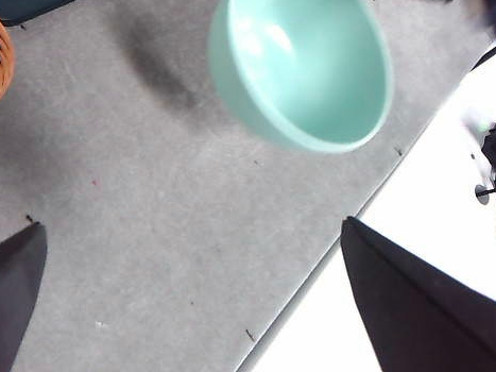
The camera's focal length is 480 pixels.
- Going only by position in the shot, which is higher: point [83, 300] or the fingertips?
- The fingertips are higher in the shot.
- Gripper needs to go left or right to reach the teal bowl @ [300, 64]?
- To line up with the teal bowl @ [300, 64], the gripper must shift right.
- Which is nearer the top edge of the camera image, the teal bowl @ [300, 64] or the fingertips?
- The teal bowl @ [300, 64] is nearer the top of the camera image than the fingertips.
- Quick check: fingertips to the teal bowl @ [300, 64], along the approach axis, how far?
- The axial distance from the jaws to the teal bowl @ [300, 64] is 0.234 metres.
